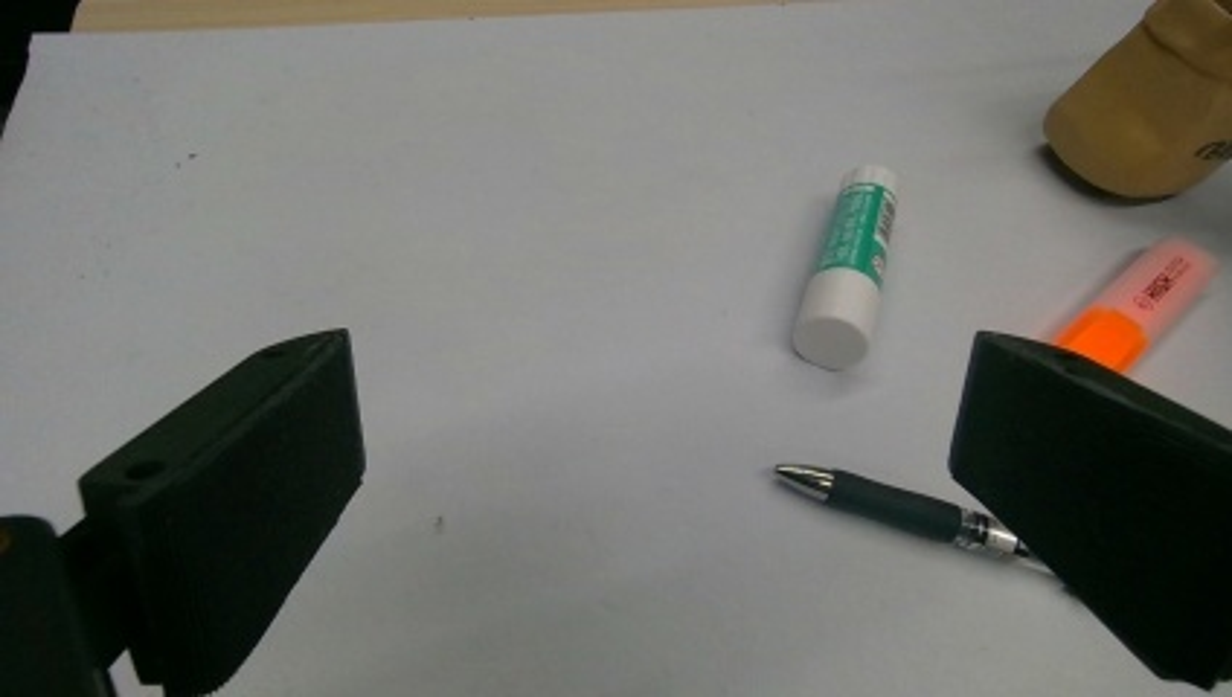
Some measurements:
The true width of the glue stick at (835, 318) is 2 cm.
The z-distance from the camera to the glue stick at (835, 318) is 21 cm.
